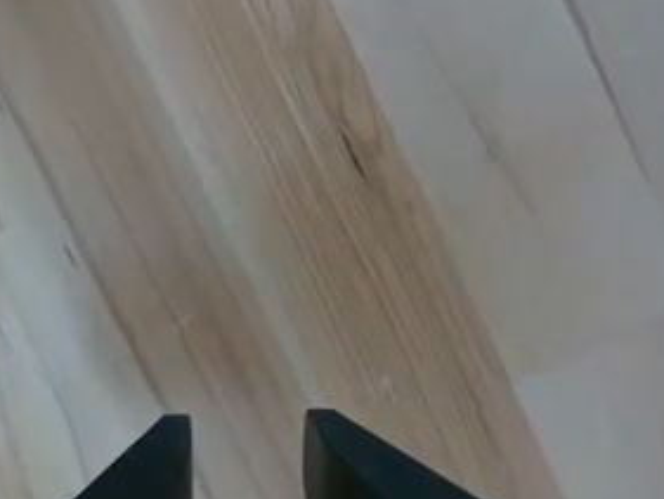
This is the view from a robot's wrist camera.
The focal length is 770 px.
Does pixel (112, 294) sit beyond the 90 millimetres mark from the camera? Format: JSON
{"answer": true}
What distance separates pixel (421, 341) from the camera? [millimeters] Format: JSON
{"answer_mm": 184}
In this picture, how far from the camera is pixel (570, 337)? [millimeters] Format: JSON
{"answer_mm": 186}
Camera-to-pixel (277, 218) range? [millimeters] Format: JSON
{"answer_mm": 181}
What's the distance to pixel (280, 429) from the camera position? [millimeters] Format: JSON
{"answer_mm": 183}
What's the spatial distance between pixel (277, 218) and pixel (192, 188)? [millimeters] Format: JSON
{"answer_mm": 21}
